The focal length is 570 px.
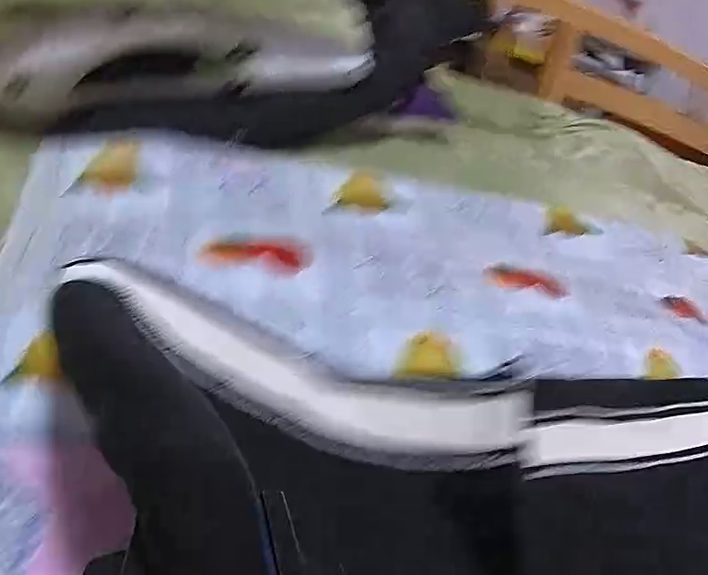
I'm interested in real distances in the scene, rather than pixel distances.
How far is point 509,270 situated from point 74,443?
0.400 meters

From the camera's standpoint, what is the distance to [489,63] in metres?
1.794

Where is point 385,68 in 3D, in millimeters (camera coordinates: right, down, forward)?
(50, -272, 668)

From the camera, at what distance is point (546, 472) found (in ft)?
1.019

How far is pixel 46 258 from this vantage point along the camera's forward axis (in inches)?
14.85

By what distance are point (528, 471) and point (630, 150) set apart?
0.957 m

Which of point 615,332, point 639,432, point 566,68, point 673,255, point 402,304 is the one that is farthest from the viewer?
point 566,68

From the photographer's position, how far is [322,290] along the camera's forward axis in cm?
41.6

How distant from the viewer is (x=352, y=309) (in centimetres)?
40.7

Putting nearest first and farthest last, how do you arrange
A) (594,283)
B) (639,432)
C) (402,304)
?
1. (639,432)
2. (402,304)
3. (594,283)

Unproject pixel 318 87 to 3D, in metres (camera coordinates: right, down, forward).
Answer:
(-0.031, -0.230, 0.623)

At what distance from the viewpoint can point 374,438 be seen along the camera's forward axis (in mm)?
294

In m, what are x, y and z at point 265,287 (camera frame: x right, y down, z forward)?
(-0.064, 0.000, 0.404)

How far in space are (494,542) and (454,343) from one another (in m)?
0.165

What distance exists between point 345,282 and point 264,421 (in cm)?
17.1

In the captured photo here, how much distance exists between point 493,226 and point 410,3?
0.359 m

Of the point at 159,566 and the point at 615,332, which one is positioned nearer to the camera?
the point at 159,566

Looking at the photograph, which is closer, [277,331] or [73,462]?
[73,462]

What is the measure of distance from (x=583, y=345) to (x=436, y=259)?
14.8 centimetres

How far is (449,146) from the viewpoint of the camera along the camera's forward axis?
0.762 metres

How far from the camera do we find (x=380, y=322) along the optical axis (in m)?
0.405

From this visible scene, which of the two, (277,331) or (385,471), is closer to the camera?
(385,471)

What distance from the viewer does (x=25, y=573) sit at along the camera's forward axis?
19.6 centimetres
